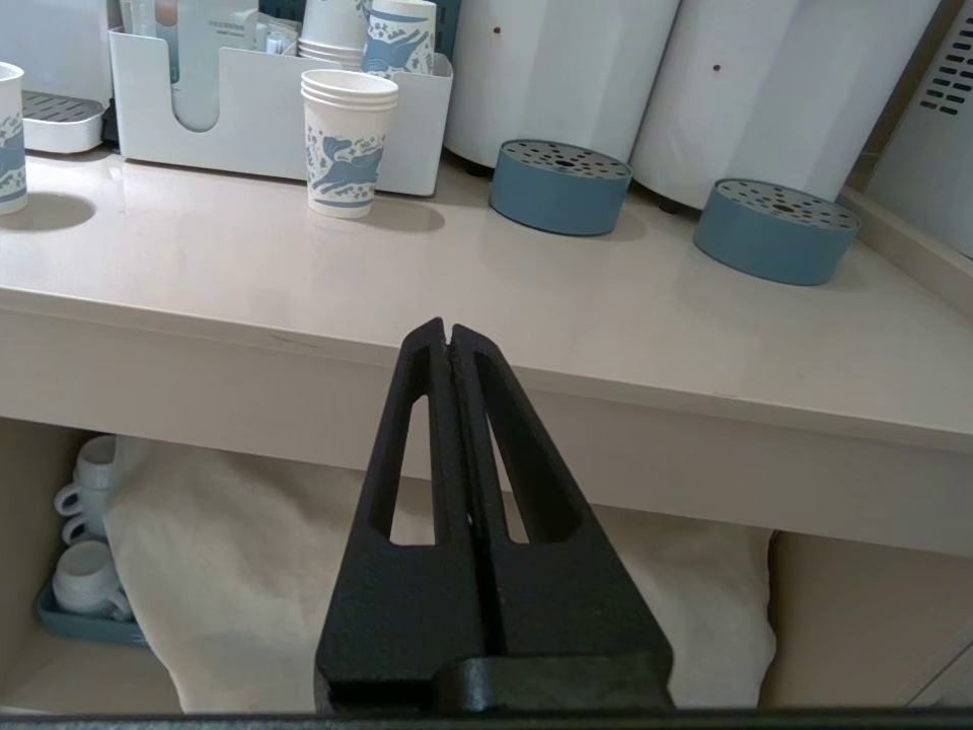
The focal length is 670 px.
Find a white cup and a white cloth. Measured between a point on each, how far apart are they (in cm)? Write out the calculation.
White cup: pixel (86, 579), depth ≈ 69.9 cm
White cloth: pixel (225, 520), depth ≈ 67.1 cm
Gap in the image plane ≈ 16.9 cm
Depth gap = 69.9 - 67.1 = 2.8 cm
Distance = √(gap in the image plane² + depth gap²) = √(16.9² + 2.8²) = 17.1 cm
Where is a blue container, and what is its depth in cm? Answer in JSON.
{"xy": [775, 231], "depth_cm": 52.6}
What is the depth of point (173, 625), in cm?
65.8
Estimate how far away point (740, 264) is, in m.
0.55
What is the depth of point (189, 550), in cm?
66.5
